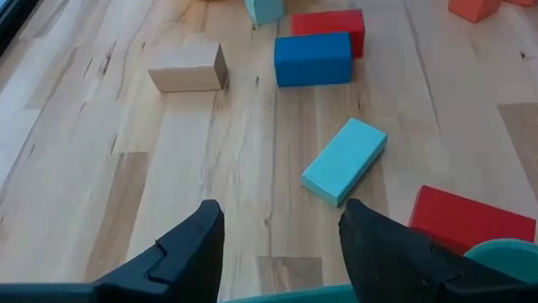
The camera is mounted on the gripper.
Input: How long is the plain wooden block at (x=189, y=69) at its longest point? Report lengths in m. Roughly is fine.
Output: I'd put the plain wooden block at (x=189, y=69) at 0.06 m.
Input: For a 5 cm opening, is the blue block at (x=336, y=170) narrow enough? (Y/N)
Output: Y.
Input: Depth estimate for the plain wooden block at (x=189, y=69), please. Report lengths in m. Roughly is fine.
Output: Approximately 0.28 m.
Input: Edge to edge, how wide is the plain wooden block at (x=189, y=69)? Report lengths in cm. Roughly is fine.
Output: 4 cm, roughly.
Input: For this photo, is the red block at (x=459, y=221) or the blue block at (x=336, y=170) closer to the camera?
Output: The red block, it seems.
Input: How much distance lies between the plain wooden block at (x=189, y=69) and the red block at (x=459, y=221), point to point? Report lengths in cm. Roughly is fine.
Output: Roughly 22 cm.
